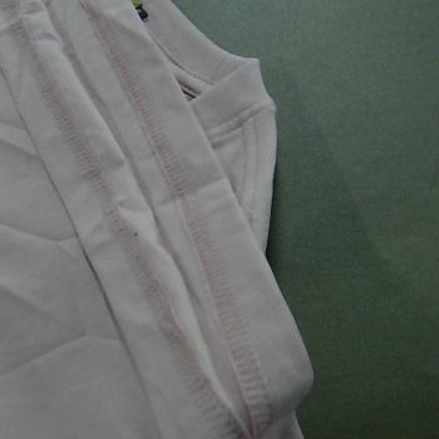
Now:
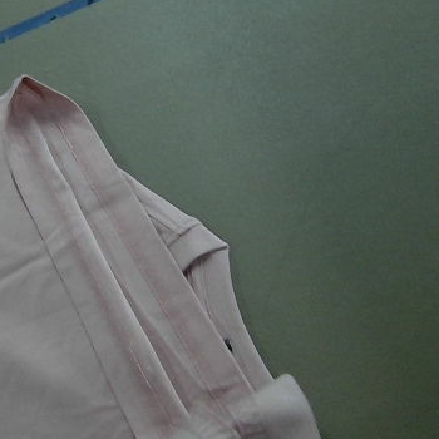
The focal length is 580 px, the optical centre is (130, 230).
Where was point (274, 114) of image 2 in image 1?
out of view
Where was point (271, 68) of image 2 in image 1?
out of view
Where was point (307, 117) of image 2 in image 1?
out of view
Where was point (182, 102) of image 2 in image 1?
out of view
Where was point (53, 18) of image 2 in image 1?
out of view
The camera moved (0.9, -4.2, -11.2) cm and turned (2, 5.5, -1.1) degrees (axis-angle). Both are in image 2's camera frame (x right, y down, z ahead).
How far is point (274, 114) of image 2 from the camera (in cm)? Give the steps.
Same point in image 1: out of view, so can't triangulate
Depth ≈ 35.7 cm
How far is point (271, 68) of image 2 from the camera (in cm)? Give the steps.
Same point in image 1: out of view, so can't triangulate
Depth ≈ 36.6 cm
